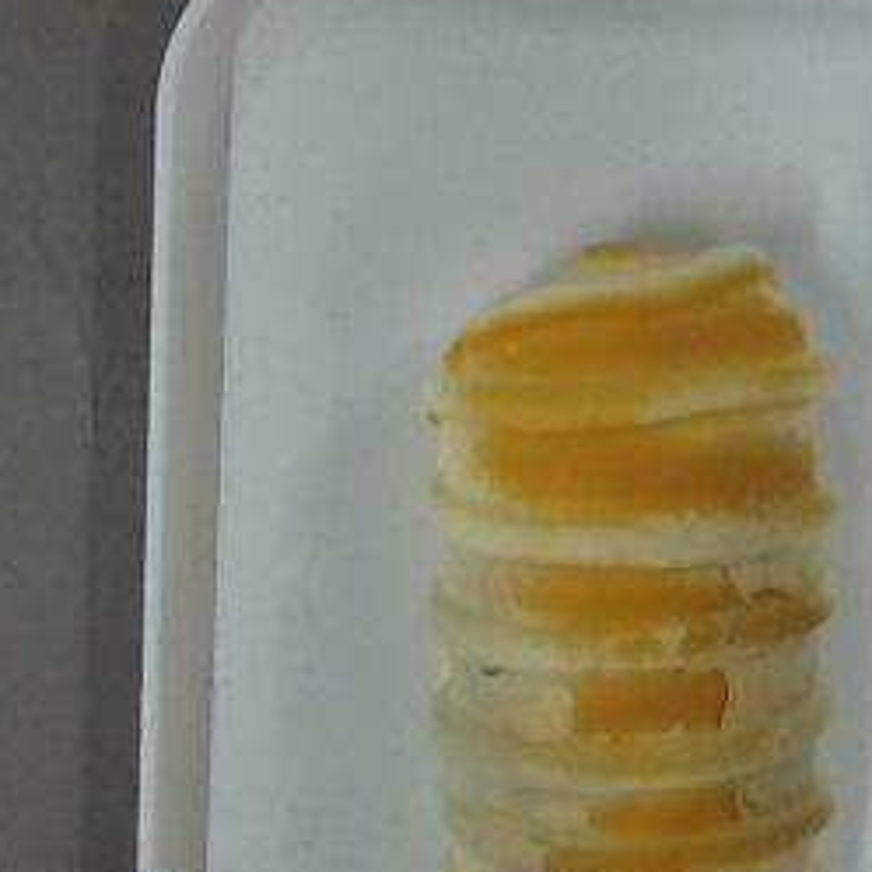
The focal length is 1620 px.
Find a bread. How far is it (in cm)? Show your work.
Position in the image: (635, 502)
Endpoints: (440, 696), (822, 690)
Span in pixels = √((822 − 440)² + (696 − 690)²) = 382 px
True span ≈ 6.3 cm
Depth = focal length × true span ÷ span in pixels = 1620 × 6.3 ÷ 382 = 26.7 cm
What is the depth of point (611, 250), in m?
0.27
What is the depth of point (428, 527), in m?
0.29
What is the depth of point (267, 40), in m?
0.27
